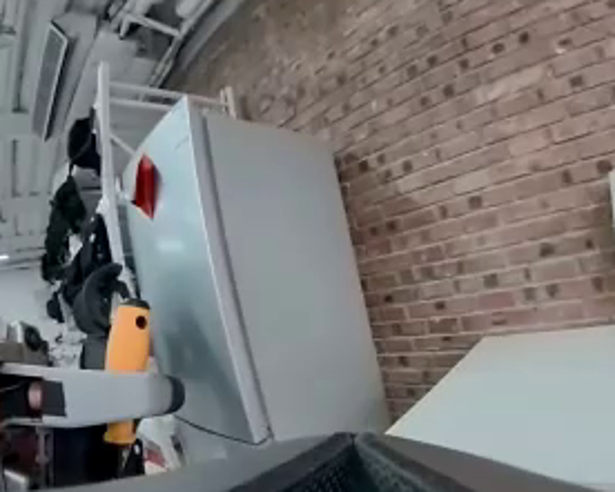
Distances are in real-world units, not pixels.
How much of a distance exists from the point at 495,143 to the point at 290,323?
78.7cm

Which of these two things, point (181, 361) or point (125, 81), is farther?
point (125, 81)

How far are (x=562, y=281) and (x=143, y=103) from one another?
1647 millimetres

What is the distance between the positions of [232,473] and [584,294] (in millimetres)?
997

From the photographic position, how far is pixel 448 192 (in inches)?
38.56

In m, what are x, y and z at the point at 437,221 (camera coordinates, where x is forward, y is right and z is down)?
(1.013, 0.414, -0.082)

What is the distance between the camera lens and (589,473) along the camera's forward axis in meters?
0.259

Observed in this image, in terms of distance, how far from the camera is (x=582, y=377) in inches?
19.00

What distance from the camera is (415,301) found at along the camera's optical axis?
1.089m

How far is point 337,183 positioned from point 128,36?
1695mm

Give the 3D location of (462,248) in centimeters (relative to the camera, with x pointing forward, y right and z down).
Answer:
(96.2, 47.7, 0.3)

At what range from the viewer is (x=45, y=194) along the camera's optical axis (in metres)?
4.178

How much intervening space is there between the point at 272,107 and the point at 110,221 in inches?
34.14

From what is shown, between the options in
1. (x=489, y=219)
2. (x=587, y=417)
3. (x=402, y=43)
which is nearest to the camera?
(x=587, y=417)

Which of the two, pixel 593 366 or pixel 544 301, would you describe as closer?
pixel 593 366

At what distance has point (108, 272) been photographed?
790mm

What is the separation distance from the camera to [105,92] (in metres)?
1.200

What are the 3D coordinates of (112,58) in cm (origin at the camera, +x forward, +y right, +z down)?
(189.6, -127.0, -120.4)

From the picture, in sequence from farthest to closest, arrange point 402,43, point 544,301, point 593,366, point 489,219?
point 402,43 → point 489,219 → point 544,301 → point 593,366

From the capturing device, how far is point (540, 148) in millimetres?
778

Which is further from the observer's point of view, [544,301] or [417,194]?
[417,194]

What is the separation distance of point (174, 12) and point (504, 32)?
184.7cm

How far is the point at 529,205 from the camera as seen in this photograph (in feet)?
2.668
